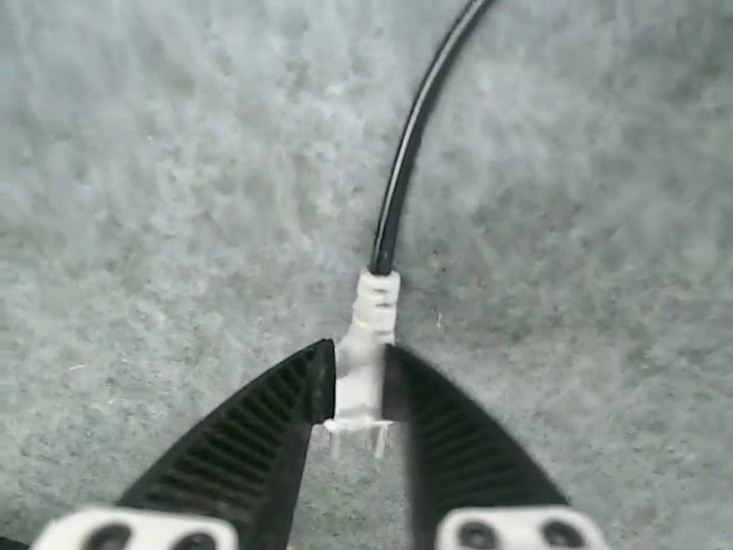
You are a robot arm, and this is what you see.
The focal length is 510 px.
Q: Does the white two-prong plug at (x=363, y=372) lie beyond 7 cm of the camera? Return a boolean.
A: true
Q: Now find how far point (x=139, y=97) is from the white two-prong plug at (x=363, y=372). [centimetres] Just the number.
A: 8
Q: How far would I have to move to get from point (x=383, y=308) to point (x=694, y=56) in a straight line in centimetres? Just the number.
A: 8
Q: From this vantage point, how far off is point (x=338, y=214) in centimetres? Just the number.
A: 11
Q: i need the depth for point (x=694, y=56)
[centimetres] Just the number.
A: 9
